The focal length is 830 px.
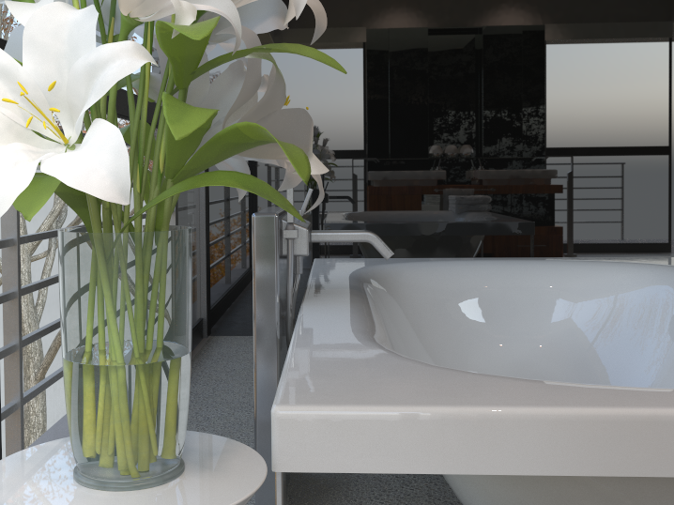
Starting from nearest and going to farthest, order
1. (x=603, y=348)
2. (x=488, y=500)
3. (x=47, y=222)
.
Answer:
(x=488, y=500) < (x=603, y=348) < (x=47, y=222)

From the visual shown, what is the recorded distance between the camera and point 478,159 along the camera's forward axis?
163 inches

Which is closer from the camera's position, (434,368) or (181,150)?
(181,150)

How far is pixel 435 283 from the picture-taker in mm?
2783

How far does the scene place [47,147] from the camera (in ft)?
2.44

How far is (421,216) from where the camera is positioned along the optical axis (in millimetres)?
4163

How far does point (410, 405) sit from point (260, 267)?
85cm

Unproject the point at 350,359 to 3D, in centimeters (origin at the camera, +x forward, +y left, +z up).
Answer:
(133, -2, -17)

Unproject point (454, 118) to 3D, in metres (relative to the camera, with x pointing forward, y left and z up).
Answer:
(4.12, -0.58, 0.66)

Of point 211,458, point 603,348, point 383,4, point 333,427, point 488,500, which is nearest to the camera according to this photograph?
point 211,458

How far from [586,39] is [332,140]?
132 centimetres

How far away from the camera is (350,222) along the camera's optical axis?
164 inches

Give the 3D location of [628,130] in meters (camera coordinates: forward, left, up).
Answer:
(4.13, -1.41, 0.60)

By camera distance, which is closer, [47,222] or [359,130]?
[359,130]

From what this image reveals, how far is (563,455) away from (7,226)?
290 centimetres

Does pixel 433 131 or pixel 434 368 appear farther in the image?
pixel 433 131

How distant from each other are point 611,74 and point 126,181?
12.6 feet

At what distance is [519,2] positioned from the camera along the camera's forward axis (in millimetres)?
4068

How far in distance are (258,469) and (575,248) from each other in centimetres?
351

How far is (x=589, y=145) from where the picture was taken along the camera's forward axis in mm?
4133

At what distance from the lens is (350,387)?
1.16 metres

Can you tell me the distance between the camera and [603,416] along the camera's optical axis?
106 cm

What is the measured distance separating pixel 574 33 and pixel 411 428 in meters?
3.45
